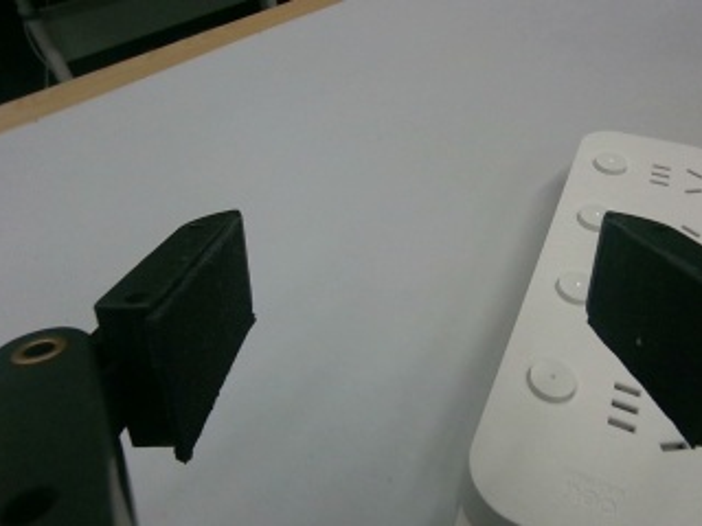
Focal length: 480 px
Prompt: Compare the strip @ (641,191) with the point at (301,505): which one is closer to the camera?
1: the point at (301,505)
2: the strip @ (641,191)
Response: 1: the point at (301,505)

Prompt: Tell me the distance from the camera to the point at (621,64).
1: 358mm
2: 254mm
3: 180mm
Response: 1: 358mm

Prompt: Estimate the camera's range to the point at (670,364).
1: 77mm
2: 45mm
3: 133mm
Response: 1: 77mm

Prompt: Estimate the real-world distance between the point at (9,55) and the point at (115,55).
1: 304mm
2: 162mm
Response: 1: 304mm

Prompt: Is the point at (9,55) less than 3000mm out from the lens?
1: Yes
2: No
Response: 1: Yes

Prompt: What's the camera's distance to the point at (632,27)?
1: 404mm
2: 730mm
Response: 1: 404mm

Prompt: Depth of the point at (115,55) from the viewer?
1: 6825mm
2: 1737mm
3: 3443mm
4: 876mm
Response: 2: 1737mm

